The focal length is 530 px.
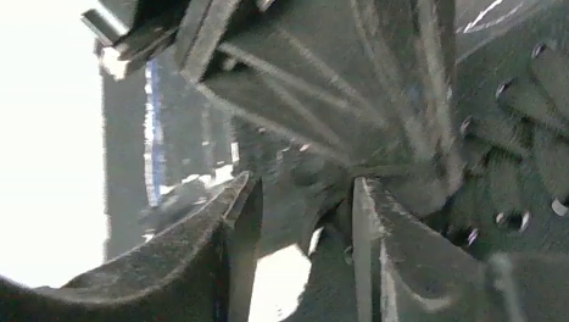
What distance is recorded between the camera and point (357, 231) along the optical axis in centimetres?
15.6

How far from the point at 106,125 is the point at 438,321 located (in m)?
0.371

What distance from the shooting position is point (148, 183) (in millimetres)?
350

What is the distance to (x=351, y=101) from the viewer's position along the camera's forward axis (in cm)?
13.4

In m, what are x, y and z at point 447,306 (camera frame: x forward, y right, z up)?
(0.047, 0.015, -0.013)

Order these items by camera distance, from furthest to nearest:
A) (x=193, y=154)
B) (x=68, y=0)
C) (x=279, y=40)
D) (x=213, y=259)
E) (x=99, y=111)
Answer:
1. (x=68, y=0)
2. (x=99, y=111)
3. (x=193, y=154)
4. (x=279, y=40)
5. (x=213, y=259)

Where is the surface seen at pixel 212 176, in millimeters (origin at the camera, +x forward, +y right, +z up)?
(315, -41, -8)

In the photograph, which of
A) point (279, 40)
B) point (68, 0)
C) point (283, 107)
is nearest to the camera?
point (279, 40)

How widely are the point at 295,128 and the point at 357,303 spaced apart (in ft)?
0.206

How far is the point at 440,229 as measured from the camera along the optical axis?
0.164 meters

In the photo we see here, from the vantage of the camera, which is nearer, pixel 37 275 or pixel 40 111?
pixel 37 275

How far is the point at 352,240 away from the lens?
0.173m

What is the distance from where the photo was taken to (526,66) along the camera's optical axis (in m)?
0.165

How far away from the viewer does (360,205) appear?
148 mm

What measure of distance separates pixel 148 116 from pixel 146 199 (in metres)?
0.055

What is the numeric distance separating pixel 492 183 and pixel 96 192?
0.302m

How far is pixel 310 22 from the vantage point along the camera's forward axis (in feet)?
0.405

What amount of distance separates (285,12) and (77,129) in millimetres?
333

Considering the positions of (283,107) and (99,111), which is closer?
(283,107)

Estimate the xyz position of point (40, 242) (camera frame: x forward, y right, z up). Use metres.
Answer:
(0.429, -0.186, -0.061)

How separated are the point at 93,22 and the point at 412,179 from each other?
0.091 meters

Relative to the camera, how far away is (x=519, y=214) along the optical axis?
0.497 ft

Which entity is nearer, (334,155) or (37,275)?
(334,155)
